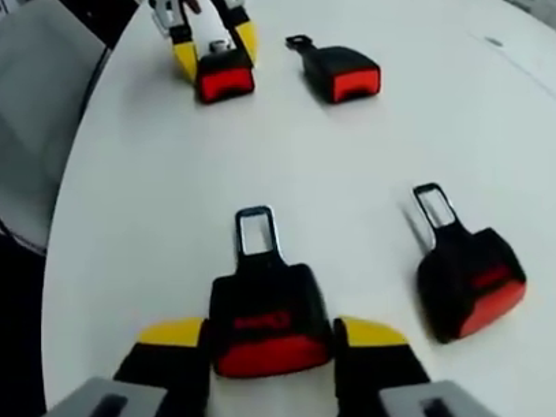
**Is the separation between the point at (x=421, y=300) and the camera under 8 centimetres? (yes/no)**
no

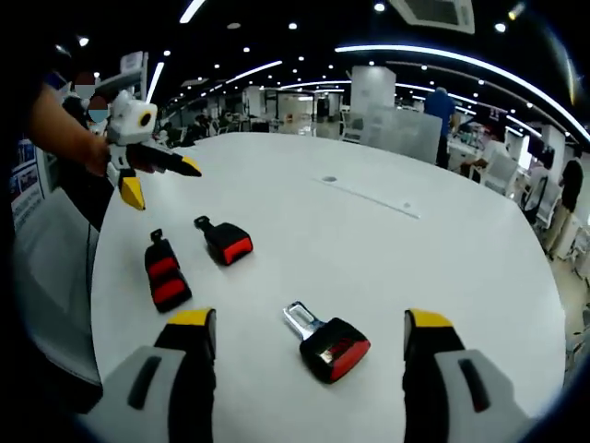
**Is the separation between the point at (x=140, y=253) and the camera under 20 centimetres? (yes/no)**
no

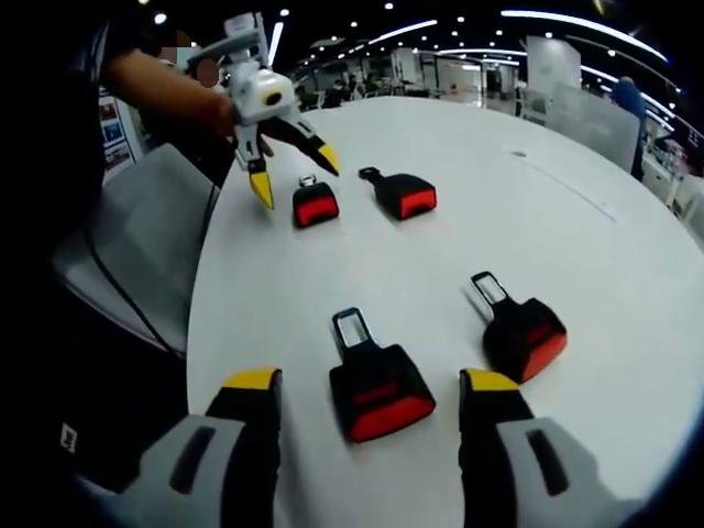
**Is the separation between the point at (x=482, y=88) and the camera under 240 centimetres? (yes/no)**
no

